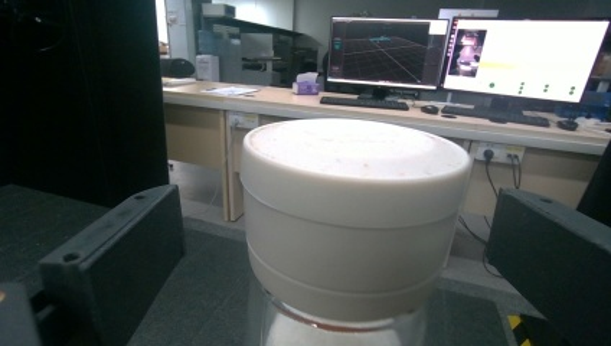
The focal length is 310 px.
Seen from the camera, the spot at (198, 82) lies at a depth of 2.08 m.
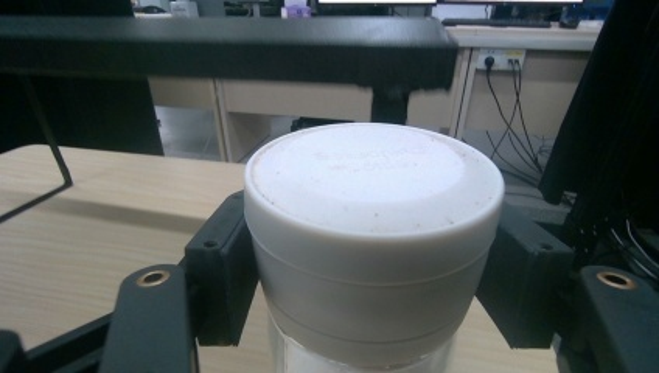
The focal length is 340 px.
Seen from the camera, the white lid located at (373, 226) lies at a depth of 0.06 m.
